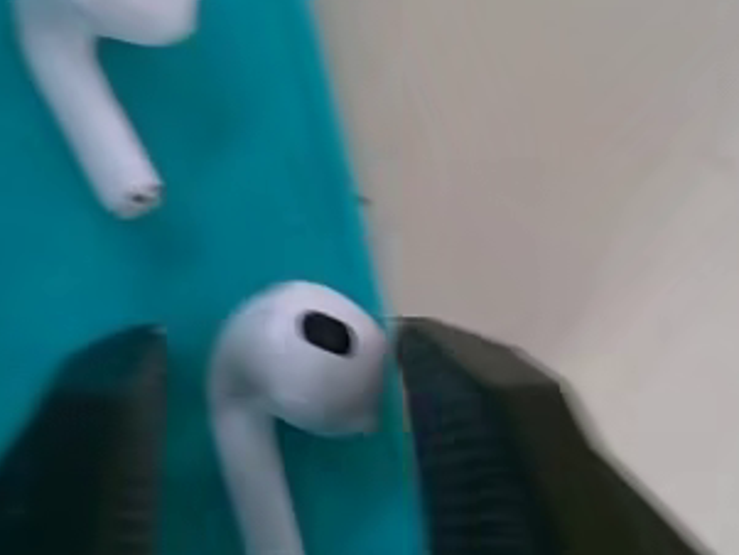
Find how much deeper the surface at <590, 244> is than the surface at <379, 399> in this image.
1.0 inches
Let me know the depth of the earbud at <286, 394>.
3.6 inches
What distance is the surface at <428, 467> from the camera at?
3.5 inches
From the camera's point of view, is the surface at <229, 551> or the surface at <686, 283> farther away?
the surface at <686, 283>
